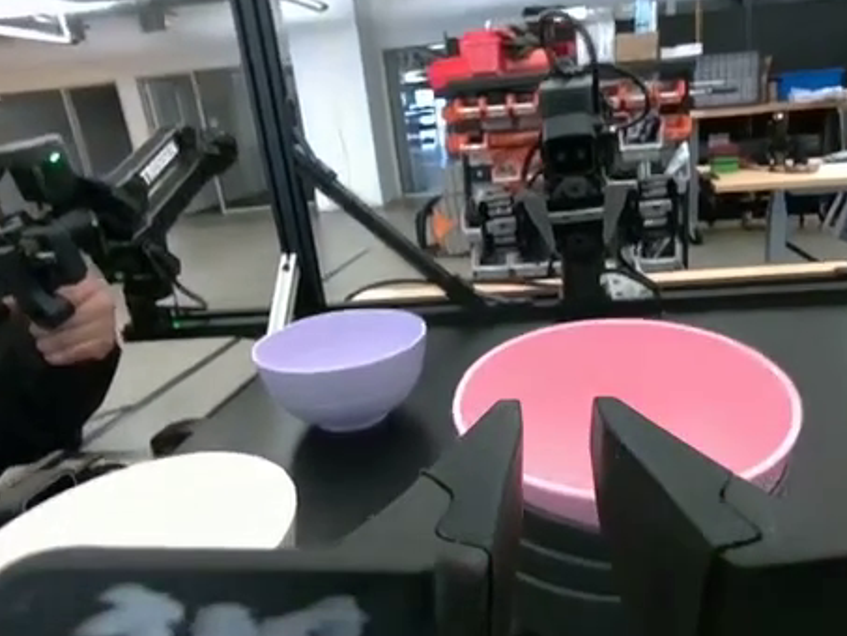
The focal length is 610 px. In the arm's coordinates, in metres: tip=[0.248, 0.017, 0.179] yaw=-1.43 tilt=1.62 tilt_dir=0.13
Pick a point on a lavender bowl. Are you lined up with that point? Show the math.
Lavender bowl: pixel (358, 384)
Where the gripper would land, going straight down: below the image
Offset right in the image ≈ -0.131 m
Offset up in the image ≈ 0.333 m
Image right, in the arm's axes = (cos(yaw), sin(yaw)) = (cos(-1.43), sin(-1.43)) = (0.140, -0.990)
Image up, in the arm's axes = (-sin(yaw), cos(yaw)) = (0.990, 0.140)
Move = offset right × image right + offset up × image up = -0.131 × (0.140, -0.990) + 0.333 × (0.990, 0.140) = (0.311, 0.176) m
New position = tip + move = (0.248, 0.017) + (0.311, 0.176) = (0.559, 0.193) m
Distance to move = √(0.311² + 0.176²) = 0.357 m
Lined up (within 0.02 m)? 0.357 ≥ 0.02, so no
